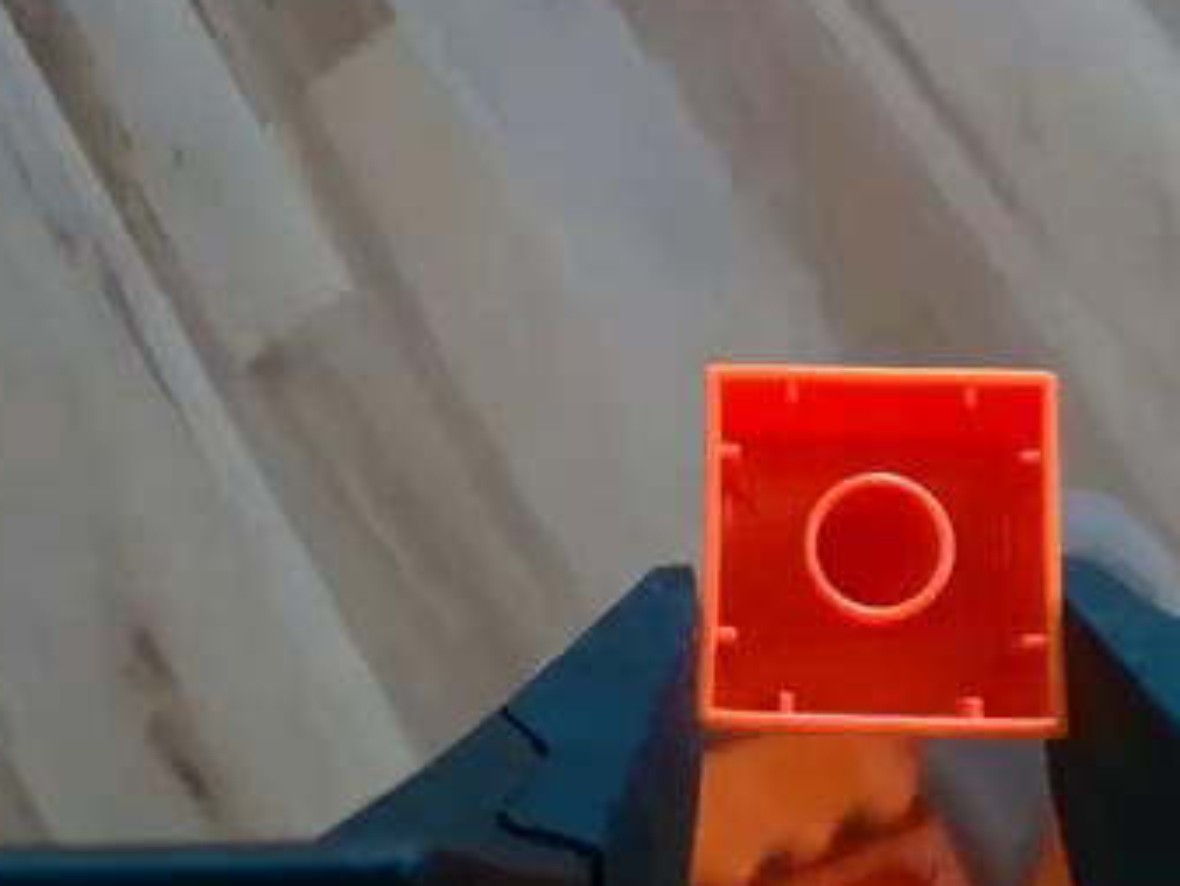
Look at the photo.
Width-wise, the orange block near (884, 467) comes in at 0.031 m.
The estimated depth of the orange block near (884, 467) from the camera is 0.103 m.
